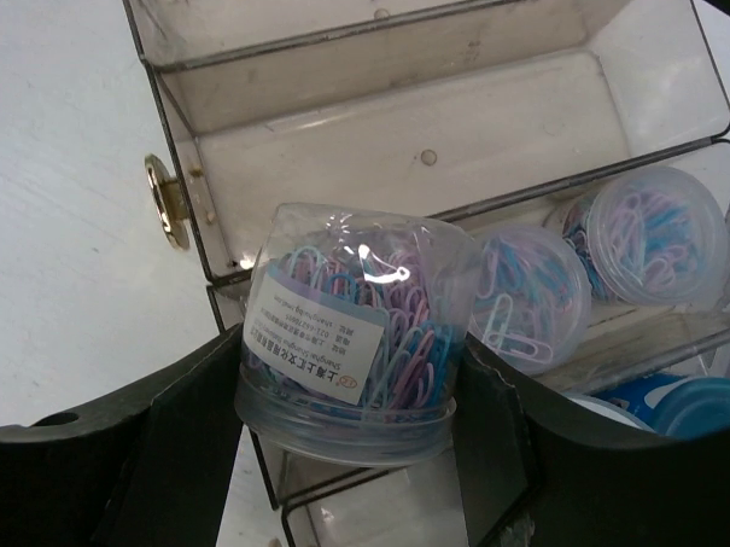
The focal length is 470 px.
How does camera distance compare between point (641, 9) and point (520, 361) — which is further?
point (641, 9)

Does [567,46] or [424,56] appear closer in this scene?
[424,56]

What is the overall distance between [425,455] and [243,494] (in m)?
0.13

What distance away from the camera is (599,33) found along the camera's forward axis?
24.8 centimetres

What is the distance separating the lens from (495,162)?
24.8cm

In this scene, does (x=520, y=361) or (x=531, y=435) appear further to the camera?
(x=520, y=361)

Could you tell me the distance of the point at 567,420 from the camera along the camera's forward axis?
0.249 feet

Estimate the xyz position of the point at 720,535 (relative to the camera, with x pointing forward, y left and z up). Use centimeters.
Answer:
(3.8, -2.9, -2.2)

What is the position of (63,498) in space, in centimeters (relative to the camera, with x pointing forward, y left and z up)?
(5.7, 3.7, -2.8)

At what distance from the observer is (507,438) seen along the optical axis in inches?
3.24

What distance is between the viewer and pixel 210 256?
0.544 feet

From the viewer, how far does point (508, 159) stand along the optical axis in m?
0.25

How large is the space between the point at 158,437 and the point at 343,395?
1.71 inches

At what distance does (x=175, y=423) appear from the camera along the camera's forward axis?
0.292ft

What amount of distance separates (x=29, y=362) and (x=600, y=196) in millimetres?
263

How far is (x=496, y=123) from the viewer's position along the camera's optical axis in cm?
25.0

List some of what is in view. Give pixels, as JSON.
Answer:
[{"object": "clear brown compartment tray", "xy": [381, 132]}]

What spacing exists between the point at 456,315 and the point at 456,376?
0.02 metres
